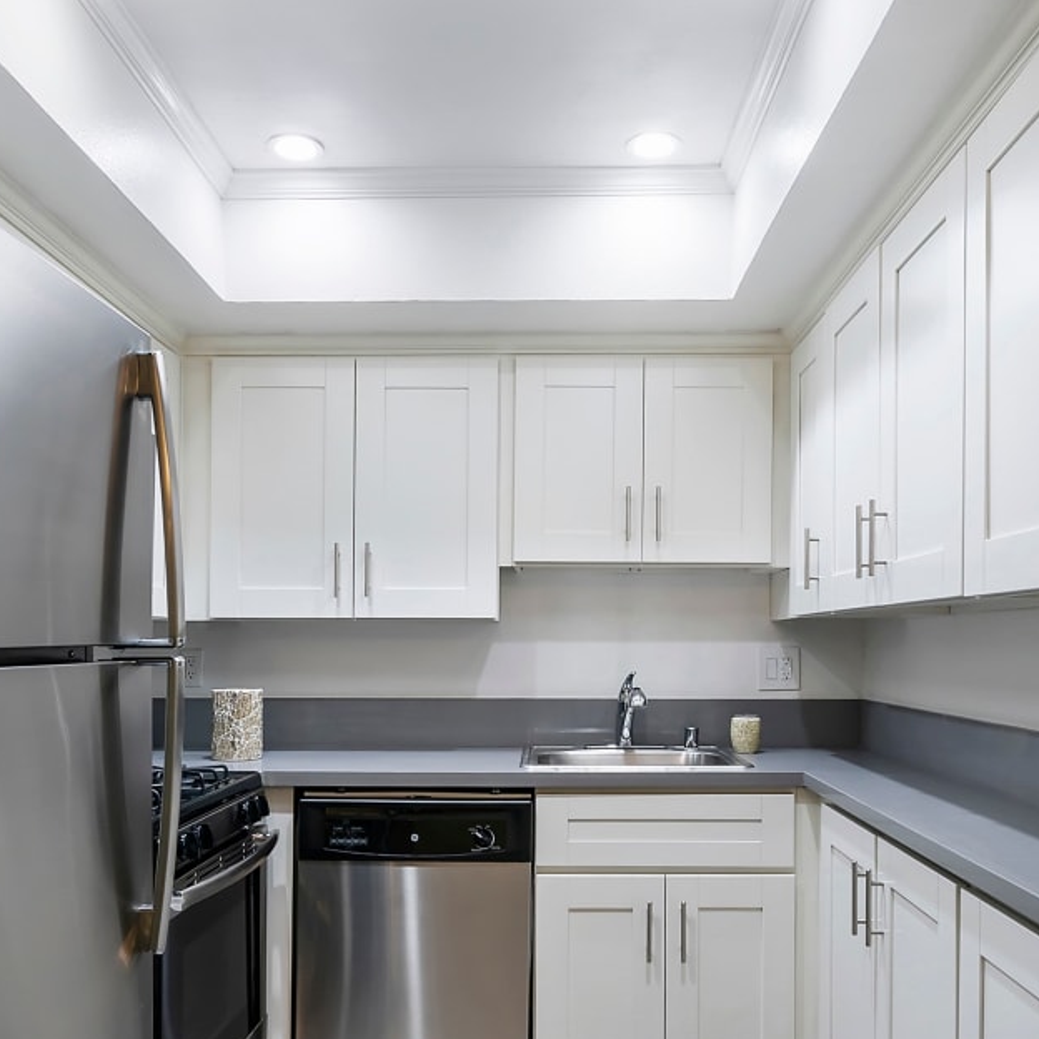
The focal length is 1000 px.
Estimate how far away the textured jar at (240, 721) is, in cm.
273.2
